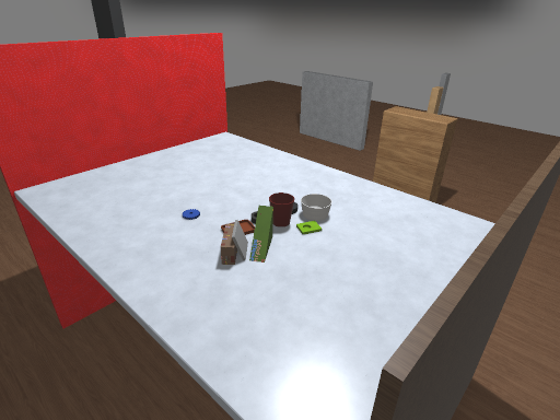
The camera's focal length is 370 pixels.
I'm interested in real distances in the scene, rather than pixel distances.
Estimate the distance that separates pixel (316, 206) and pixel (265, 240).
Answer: 12.1 in
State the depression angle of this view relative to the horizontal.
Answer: 30°
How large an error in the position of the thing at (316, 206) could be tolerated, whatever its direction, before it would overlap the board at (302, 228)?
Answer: 0.4 in
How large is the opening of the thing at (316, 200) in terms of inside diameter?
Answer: 3.9 in
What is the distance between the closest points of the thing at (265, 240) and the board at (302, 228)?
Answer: 3.5 in
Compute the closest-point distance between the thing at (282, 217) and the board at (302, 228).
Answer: 0.9 in
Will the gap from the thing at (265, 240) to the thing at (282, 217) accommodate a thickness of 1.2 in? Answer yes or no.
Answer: yes
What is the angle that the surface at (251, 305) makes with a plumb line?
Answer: 90°
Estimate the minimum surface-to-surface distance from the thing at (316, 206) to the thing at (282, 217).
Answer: 1.6 in
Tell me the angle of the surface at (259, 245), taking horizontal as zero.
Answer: 39°
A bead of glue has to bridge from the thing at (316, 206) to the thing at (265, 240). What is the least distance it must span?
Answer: 5.7 in
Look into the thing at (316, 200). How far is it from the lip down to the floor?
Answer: 1.7 in
